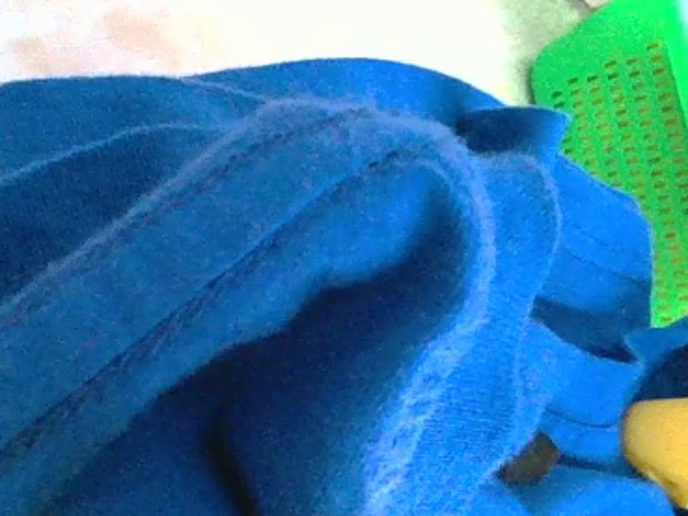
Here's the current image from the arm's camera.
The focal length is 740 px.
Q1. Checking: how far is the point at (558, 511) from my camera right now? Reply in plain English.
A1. In camera coordinates, the point at (558, 511) has a depth of 6.2 inches.

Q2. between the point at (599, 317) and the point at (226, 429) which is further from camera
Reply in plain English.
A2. Measured from the camera, the farther of the point at (599, 317) and the point at (226, 429) is the point at (599, 317).

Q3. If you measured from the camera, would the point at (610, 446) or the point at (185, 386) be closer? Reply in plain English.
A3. Of the point at (610, 446) and the point at (185, 386), the lower depth value goes to the point at (185, 386).

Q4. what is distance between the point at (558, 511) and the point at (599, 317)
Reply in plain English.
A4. A string stretched from the point at (558, 511) to the point at (599, 317) would measure 2.4 inches.

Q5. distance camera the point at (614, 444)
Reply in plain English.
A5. The camera sees the point at (614, 444) at a depth of 7.7 inches.

